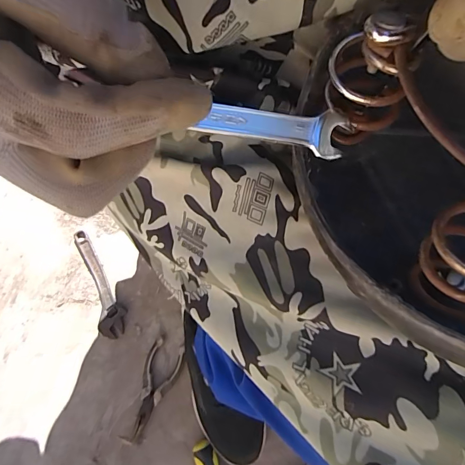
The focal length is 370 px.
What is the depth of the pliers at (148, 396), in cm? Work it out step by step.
Edge pixels: (163, 336), (120, 439)
True size across the line of sight ~ 17.5 cm
Size in pixels = sqrt((163 - 120)**2 + (439 - 336)**2) = 112 px
Distance = focal length * true size / size in pixels = 370 * 17.5 / 112 = 57.8 cm
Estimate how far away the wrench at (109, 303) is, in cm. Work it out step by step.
Edge pixels: (82, 230), (112, 339)
True size across the line of sight ~ 19.1 cm
Size in pixels = sqrt((112 - 82)**2 + (339 - 230)**2) = 113 px
Distance = focal length * true size / size in pixels = 370 * 19.1 / 113 = 62.5 cm
